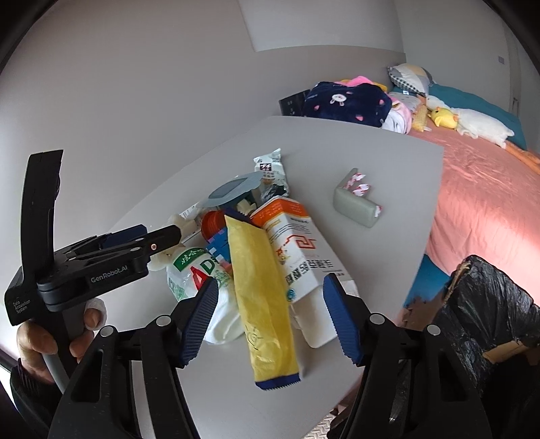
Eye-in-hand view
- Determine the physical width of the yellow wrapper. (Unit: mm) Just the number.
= 36
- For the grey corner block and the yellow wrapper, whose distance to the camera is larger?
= grey corner block
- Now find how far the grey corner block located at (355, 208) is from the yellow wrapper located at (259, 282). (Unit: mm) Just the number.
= 133
